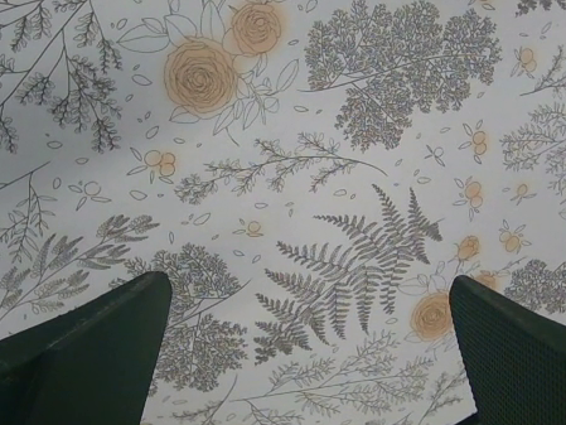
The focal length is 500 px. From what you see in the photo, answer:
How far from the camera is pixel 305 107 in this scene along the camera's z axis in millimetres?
293

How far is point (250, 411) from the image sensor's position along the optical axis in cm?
34.8

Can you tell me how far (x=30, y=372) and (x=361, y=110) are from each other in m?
0.255

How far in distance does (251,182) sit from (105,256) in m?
0.095

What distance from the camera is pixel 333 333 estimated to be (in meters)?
0.347

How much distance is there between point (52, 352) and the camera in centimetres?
8.7

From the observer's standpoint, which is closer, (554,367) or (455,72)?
(554,367)

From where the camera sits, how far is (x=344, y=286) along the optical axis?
33.7cm

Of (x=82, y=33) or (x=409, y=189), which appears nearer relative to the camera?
(x=82, y=33)

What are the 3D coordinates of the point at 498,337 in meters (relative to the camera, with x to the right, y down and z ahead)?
(0.048, 0.028, 0.106)

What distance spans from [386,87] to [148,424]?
0.268m

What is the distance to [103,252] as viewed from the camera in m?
0.289

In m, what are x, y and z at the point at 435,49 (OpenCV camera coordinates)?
(0.095, -0.101, 0.303)

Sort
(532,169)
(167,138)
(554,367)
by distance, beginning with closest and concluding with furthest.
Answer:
(554,367) → (167,138) → (532,169)

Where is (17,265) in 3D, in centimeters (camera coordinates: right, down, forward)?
(-14.7, 2.9, 27.9)

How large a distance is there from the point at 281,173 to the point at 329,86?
0.059 m

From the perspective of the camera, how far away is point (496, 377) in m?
0.107

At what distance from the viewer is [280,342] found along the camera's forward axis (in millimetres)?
338

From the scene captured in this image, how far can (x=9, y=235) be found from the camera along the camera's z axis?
0.896 feet

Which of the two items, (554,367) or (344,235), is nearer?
(554,367)

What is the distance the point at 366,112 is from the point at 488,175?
106 mm

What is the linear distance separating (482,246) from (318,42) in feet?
0.628

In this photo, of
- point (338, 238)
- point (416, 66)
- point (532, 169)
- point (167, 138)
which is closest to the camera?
point (167, 138)
